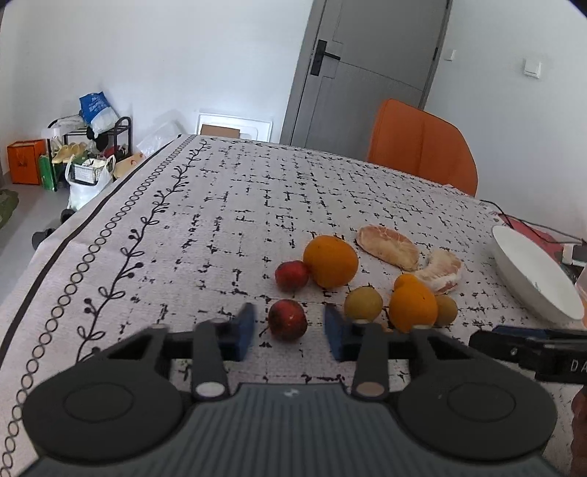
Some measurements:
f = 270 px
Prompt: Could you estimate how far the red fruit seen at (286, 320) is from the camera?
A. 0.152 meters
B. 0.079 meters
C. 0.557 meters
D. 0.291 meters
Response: A. 0.152 meters

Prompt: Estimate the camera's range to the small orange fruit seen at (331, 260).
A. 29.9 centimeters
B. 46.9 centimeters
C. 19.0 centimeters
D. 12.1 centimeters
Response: C. 19.0 centimeters

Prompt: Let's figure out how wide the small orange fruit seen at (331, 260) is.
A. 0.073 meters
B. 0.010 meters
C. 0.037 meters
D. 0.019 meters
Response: C. 0.037 meters

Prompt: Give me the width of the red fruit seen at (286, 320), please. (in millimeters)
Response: 22 millimeters.

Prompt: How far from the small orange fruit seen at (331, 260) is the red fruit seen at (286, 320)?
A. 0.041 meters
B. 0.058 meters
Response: B. 0.058 meters

